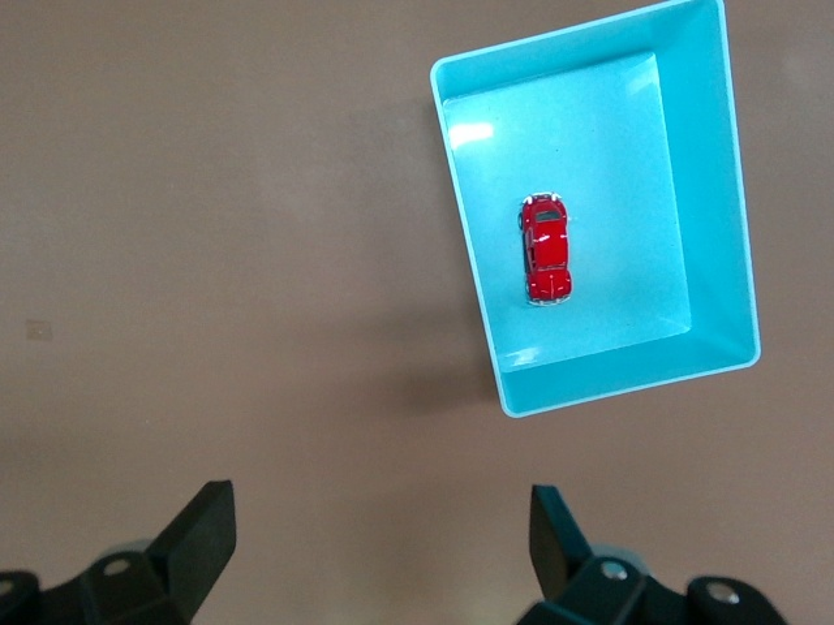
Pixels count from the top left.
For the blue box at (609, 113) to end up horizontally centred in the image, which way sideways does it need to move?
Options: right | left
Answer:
left
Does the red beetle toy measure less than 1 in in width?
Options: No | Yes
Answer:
No
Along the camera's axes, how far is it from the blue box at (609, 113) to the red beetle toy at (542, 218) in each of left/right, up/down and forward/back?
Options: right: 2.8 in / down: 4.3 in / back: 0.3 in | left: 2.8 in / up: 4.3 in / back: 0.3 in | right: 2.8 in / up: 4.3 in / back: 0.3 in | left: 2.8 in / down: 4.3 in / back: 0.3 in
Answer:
left: 2.8 in / down: 4.3 in / back: 0.3 in
